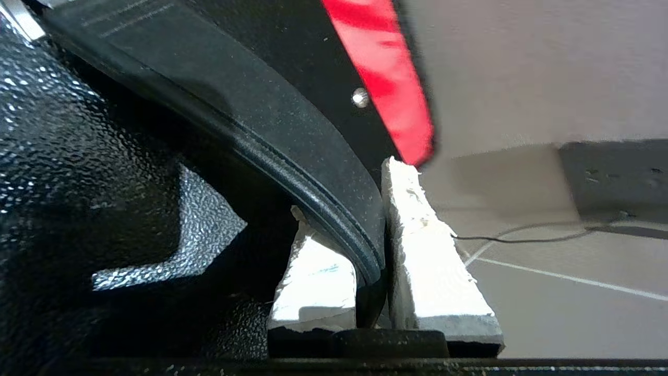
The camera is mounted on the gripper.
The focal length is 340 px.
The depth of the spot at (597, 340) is 51.0 cm.
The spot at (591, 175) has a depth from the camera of 31.2 cm.
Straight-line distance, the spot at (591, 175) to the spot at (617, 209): 5.9 cm.
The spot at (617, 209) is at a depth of 33.3 cm.
